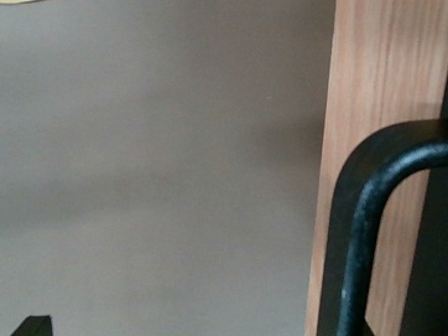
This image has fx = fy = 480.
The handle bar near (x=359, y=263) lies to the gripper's right.
